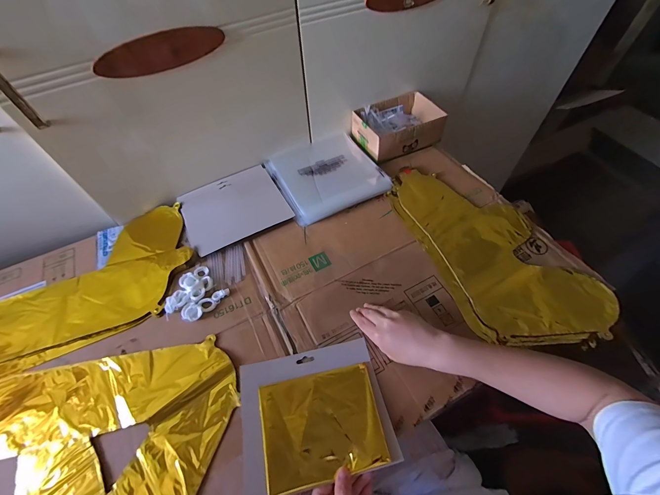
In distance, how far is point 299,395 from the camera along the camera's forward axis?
1.358 ft

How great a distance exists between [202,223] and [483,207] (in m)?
0.569

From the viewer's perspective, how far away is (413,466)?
0.483 metres

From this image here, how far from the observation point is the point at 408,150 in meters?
0.708

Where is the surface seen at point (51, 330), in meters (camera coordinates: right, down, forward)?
(-0.463, 0.139, 0.500)

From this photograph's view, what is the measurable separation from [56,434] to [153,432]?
13.3 centimetres

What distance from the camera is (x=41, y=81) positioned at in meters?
0.434

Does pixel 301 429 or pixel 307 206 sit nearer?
pixel 301 429

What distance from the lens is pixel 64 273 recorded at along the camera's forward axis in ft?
1.866

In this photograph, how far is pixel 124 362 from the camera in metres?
0.464

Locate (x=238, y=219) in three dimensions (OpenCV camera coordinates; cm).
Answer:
(-18.8, -5.8, 61.7)

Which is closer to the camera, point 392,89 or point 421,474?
point 421,474

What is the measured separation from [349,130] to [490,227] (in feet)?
1.350

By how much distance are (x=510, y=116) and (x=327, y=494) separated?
4.478 ft

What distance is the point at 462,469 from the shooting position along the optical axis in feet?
1.698

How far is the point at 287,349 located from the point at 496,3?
859 mm

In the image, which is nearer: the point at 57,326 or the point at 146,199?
the point at 57,326

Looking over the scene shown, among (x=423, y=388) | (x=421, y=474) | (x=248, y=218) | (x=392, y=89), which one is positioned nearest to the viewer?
(x=423, y=388)

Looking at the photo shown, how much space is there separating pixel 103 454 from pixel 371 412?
14.19 inches

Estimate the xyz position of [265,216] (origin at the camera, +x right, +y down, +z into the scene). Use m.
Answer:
(-0.133, -0.065, 0.618)

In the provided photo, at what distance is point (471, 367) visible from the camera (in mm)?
385

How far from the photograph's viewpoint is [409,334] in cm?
40.0

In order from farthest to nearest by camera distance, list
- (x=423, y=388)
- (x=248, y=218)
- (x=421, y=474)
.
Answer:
(x=248, y=218)
(x=421, y=474)
(x=423, y=388)
